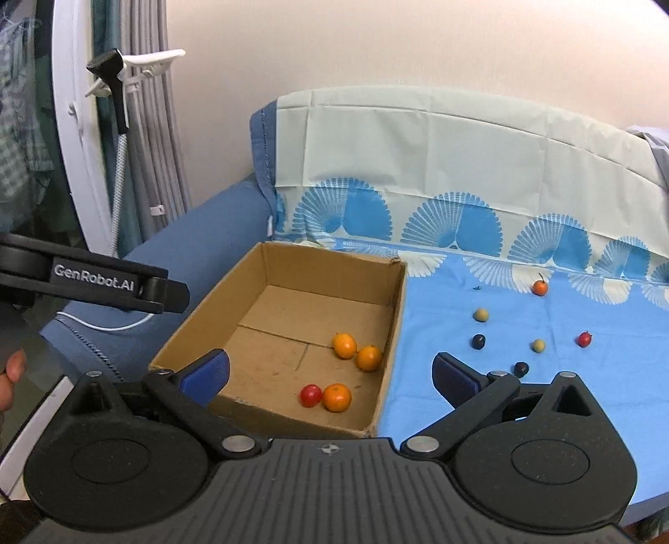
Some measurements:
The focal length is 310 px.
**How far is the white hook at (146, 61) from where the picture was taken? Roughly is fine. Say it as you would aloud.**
Fifty-five centimetres.

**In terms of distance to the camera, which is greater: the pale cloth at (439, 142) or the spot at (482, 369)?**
The pale cloth at (439, 142).

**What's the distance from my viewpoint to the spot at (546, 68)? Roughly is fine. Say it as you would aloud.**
Fifty-nine centimetres.

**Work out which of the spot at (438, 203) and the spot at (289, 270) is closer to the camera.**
The spot at (289, 270).

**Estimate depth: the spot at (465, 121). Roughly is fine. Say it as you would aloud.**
Sixty-five centimetres.

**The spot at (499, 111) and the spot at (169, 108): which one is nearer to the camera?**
The spot at (499, 111).

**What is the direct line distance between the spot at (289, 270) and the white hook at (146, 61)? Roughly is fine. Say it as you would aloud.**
Sixty-seven centimetres.

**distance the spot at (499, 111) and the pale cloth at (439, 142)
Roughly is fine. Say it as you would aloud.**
Nineteen centimetres.

